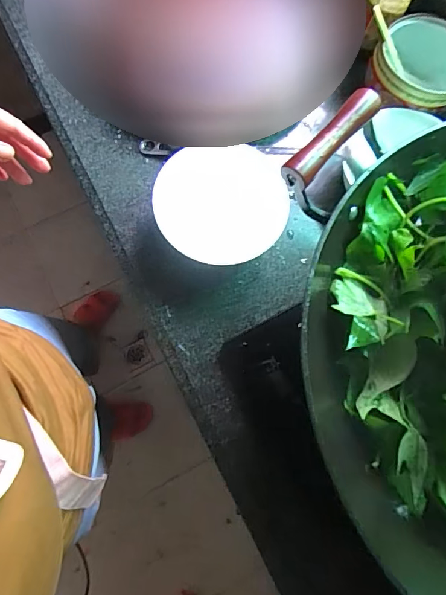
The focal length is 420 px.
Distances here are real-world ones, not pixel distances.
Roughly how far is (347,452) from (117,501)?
3.512 ft

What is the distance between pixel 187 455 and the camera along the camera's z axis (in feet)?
4.220

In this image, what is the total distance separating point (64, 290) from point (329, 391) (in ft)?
3.661

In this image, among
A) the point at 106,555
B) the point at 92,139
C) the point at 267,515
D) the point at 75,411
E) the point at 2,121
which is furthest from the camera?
the point at 106,555

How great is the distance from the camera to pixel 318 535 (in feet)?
1.532

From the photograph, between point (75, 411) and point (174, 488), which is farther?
point (174, 488)

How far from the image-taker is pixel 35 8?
0.794m

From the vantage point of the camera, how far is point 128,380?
1.298m

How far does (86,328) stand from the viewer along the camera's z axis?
4.224ft

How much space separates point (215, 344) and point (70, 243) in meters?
1.009

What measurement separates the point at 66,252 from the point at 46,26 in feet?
2.259

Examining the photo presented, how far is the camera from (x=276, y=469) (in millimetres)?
481

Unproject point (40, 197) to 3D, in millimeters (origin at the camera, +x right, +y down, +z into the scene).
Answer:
(-630, -346, 1356)

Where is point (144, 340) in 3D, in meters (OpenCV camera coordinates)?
(-0.255, 0.132, 1.340)

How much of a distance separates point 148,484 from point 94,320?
51.4 centimetres

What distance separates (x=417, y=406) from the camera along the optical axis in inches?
15.28

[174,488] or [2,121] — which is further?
[174,488]

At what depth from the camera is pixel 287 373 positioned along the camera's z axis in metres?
0.494

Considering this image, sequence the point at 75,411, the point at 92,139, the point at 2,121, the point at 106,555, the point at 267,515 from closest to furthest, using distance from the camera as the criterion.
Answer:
the point at 2,121
the point at 75,411
the point at 267,515
the point at 92,139
the point at 106,555

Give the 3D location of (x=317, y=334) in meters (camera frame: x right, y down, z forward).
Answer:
(0.086, 0.032, 0.399)

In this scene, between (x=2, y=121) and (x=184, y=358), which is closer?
(x=2, y=121)

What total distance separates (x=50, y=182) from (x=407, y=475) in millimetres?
1329

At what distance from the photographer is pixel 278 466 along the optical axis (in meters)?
0.481
